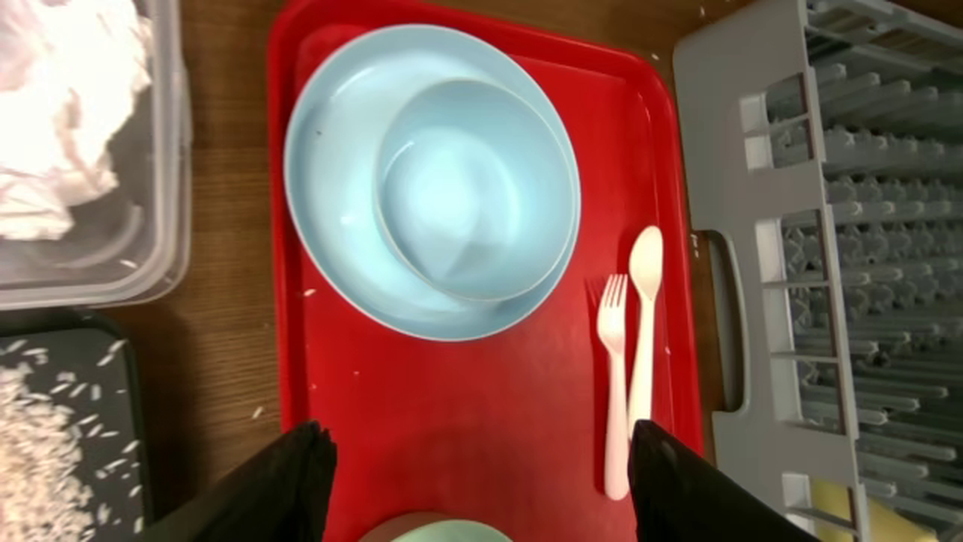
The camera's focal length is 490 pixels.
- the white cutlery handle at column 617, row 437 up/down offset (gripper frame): 18.2 centimetres down
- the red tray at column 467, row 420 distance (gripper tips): 21.3 centimetres
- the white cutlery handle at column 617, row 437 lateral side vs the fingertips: right
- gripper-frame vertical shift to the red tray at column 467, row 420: 14.1 centimetres down
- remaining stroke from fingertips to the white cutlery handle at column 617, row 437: 18.6 centimetres
